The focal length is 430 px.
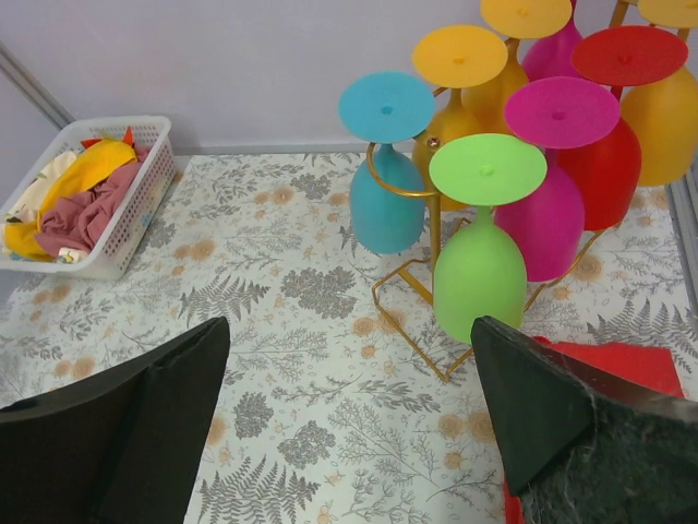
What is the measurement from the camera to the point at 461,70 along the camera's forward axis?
1.106 feet

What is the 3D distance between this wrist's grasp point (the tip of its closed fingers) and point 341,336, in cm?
47.4

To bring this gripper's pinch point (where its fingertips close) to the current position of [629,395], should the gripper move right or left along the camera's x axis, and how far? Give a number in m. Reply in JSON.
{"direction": "right", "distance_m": 0.050}

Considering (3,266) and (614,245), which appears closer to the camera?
(614,245)

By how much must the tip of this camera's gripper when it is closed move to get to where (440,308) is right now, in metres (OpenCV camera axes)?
(0.079, 0.019, 0.235)

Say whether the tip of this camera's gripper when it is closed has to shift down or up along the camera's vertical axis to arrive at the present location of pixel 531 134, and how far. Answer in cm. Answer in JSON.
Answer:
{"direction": "up", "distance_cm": 10.9}

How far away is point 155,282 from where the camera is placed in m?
0.741

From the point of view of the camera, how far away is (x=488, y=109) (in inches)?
15.71

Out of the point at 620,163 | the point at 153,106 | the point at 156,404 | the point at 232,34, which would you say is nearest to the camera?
the point at 156,404

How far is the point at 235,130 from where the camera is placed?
86.5 centimetres

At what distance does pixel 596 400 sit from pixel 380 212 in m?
0.338

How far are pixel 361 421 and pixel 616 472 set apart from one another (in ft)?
1.672

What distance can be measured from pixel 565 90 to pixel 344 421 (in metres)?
0.443

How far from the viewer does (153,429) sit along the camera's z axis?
0.299 ft

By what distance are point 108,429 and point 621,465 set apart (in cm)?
8.6

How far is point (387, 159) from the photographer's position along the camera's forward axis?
0.380m

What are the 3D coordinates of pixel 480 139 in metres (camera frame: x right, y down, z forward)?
(0.090, -0.091, 0.302)

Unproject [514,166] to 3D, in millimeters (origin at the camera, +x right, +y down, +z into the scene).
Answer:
(107, -67, 282)

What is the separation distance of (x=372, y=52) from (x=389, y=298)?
15.10 inches

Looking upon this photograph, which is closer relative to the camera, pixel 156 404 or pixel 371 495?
pixel 156 404

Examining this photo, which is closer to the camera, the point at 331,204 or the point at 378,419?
the point at 378,419

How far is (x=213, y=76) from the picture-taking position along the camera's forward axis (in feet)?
2.488

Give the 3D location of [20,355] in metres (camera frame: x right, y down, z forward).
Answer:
(-0.565, 0.150, 0.717)

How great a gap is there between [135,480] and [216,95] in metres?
0.825

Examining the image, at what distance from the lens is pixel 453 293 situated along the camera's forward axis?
352 millimetres

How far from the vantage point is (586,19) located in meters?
0.566

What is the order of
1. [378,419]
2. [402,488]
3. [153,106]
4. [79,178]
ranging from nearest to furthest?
[402,488] → [378,419] → [79,178] → [153,106]
